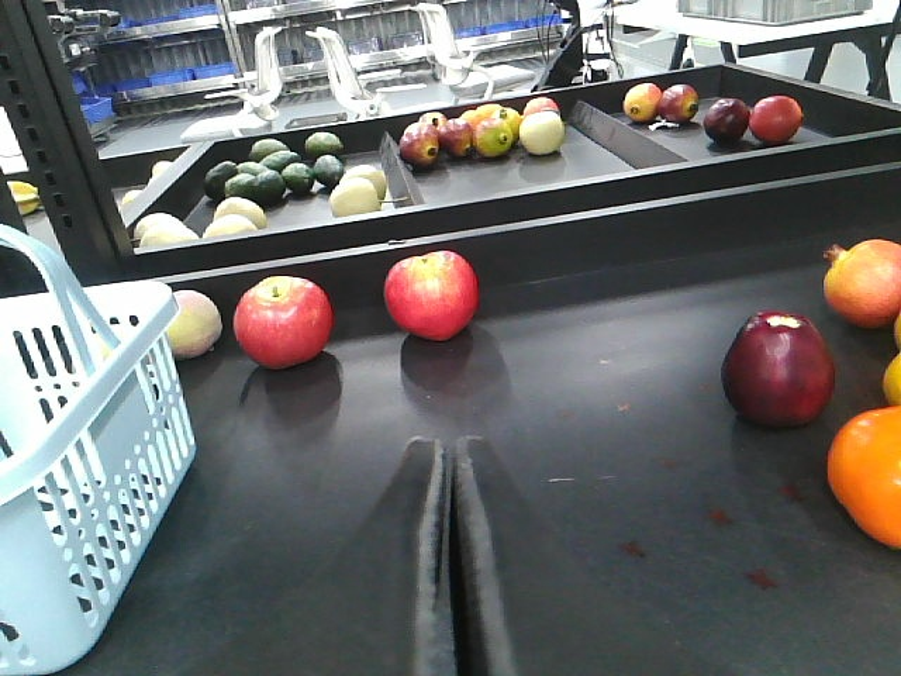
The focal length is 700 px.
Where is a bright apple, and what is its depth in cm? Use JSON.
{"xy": [283, 323], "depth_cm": 69.1}
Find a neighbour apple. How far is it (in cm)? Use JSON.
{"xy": [777, 116], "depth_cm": 117.0}
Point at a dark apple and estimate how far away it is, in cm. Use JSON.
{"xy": [777, 373], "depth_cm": 50.4}
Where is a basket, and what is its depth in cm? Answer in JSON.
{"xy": [95, 426], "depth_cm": 43.7}
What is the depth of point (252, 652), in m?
0.060
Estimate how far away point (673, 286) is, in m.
0.786
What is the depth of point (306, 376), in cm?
71.4
